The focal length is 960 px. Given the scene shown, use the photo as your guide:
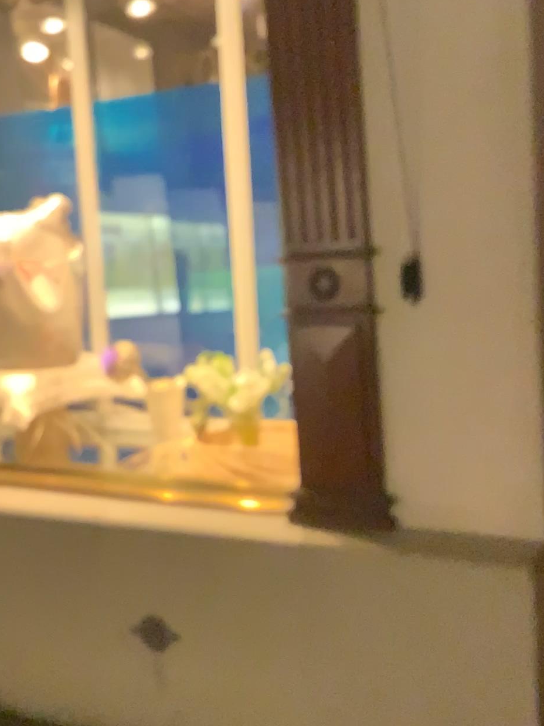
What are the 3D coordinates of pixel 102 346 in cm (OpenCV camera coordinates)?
(-71, -7, 404)

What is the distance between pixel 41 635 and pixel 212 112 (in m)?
1.97

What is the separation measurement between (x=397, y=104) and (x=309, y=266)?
0.47 m

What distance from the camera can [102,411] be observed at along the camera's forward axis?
12.2ft

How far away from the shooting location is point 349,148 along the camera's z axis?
2438 millimetres

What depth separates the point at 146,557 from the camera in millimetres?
2774

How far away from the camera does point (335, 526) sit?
8.47 ft

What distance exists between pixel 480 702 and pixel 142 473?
1366 millimetres

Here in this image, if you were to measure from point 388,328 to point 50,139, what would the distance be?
7.16ft

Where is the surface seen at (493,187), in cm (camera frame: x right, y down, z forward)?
(53, -42, 226)

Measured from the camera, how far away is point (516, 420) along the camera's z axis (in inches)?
91.7

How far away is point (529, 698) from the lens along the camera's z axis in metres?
2.28

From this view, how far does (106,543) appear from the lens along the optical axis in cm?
284

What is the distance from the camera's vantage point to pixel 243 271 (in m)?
3.63

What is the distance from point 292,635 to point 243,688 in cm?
24

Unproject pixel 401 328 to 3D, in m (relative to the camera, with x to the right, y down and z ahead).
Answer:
(0.33, -0.09, 2.45)

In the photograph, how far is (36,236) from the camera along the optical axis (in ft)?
12.0

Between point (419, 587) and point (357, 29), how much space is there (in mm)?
1397
